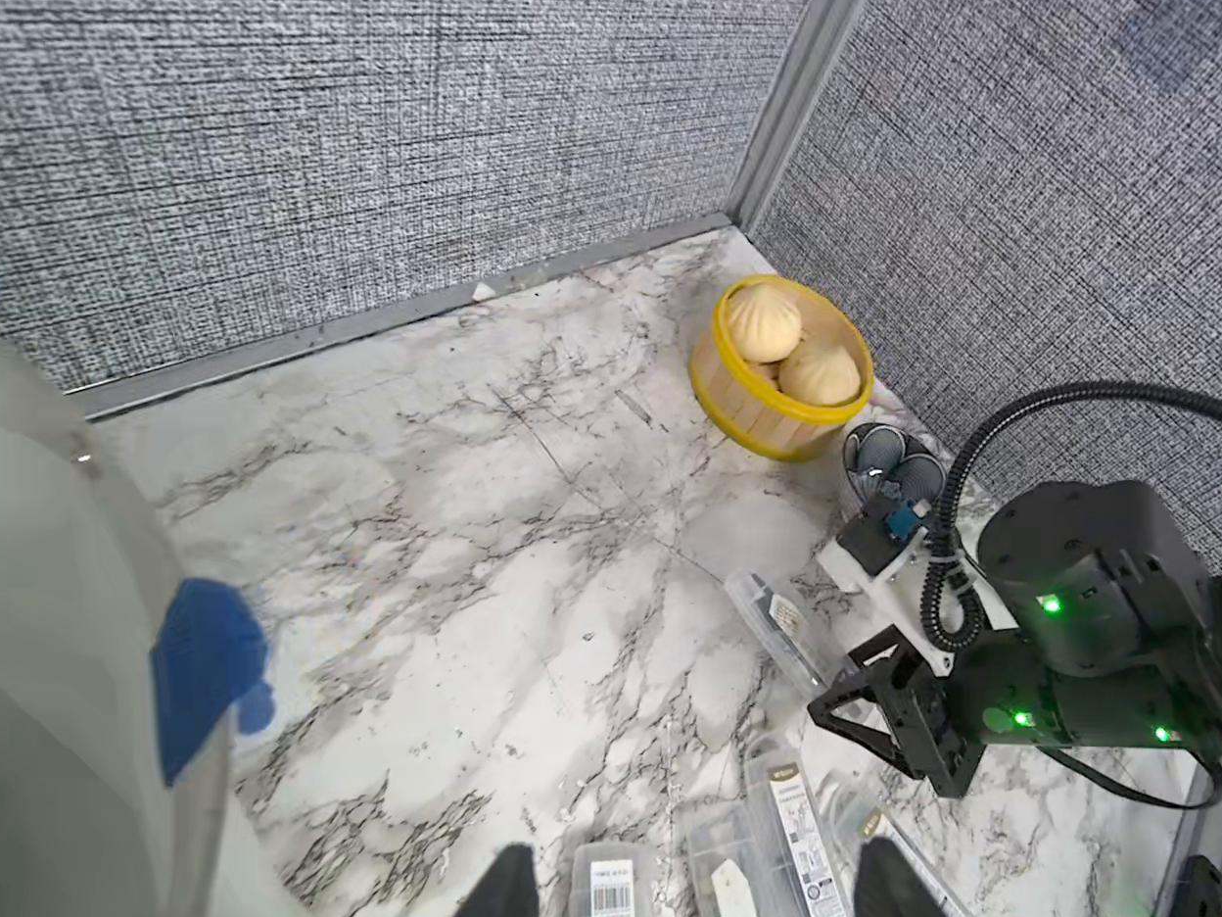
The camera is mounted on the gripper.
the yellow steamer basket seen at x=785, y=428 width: 0.146 meters
